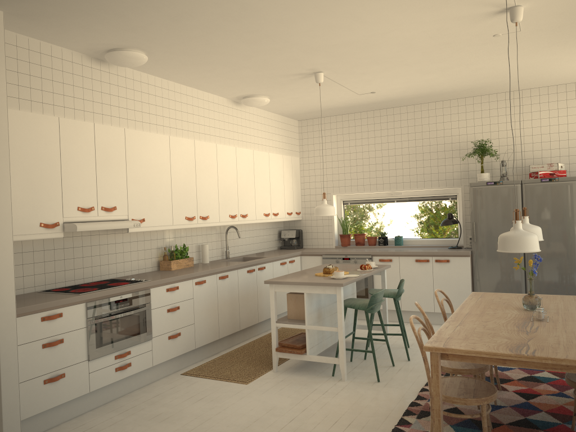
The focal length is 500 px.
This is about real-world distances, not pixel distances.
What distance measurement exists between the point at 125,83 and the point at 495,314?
12.0 feet

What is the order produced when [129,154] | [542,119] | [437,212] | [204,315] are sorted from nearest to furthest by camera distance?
[129,154]
[204,315]
[542,119]
[437,212]

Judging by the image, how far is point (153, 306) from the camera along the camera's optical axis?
177 inches

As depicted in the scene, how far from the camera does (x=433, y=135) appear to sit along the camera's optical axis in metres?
6.74

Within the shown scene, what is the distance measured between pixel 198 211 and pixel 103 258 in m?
1.15

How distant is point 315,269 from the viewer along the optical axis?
17.8ft

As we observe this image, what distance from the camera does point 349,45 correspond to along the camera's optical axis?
4260 millimetres

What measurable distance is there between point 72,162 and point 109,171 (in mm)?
382

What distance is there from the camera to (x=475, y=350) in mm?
2533

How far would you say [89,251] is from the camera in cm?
458

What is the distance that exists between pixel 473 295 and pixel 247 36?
276 centimetres

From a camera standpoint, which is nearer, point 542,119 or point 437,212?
point 542,119

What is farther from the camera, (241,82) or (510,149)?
(510,149)

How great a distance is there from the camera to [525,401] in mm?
3728

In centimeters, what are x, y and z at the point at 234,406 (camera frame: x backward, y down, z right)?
(-388, 151, -42)

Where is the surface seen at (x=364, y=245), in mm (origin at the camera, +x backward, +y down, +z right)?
(-7328, 488, 1128)

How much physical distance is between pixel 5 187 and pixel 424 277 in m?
4.77

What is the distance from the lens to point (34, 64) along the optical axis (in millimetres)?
3794

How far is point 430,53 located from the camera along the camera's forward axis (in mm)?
4572

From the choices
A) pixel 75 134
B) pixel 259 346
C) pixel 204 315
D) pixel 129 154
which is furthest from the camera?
pixel 259 346

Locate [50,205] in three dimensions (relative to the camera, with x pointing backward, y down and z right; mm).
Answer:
(-3866, -52, -1838)

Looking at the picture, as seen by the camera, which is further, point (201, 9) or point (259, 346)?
point (259, 346)

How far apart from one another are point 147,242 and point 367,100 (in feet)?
10.9
